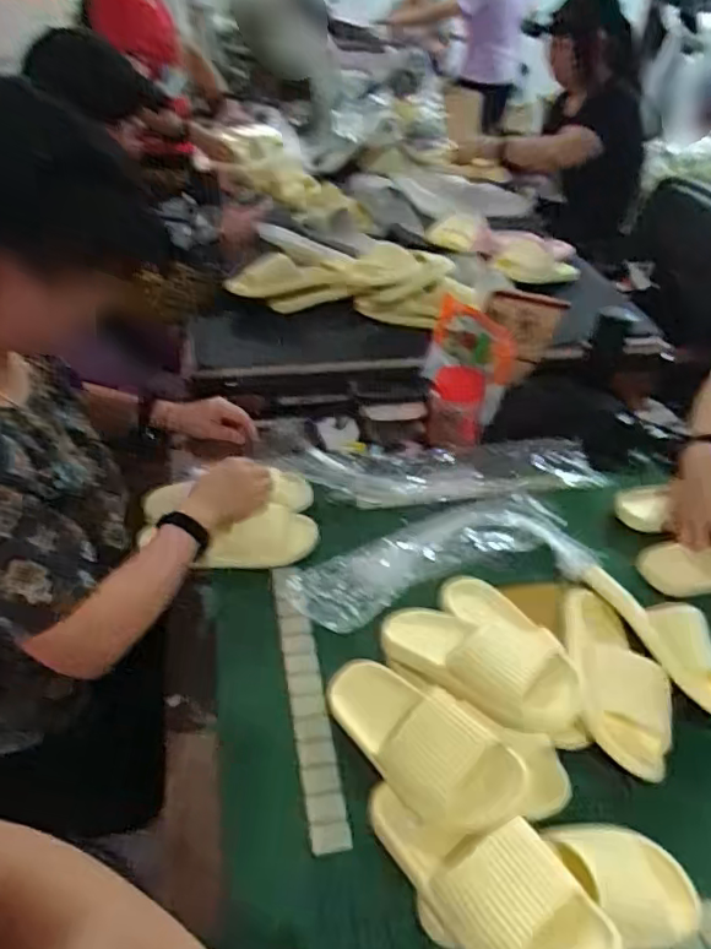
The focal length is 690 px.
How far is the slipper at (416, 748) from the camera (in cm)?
72.4
